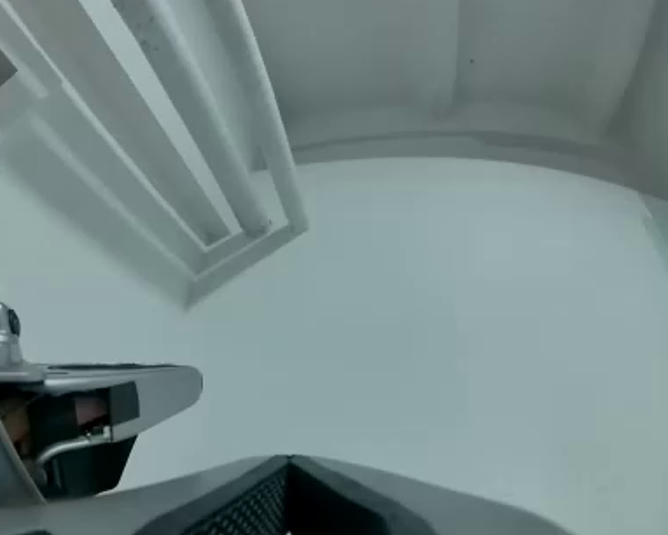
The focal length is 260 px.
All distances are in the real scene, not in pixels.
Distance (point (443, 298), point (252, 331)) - 0.71 m
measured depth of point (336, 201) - 1.28 m
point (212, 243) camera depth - 1.25 m
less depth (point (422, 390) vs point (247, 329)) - Point (422, 390)
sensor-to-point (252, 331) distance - 0.94 m
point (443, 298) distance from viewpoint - 0.93 m
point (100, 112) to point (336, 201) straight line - 1.02 m
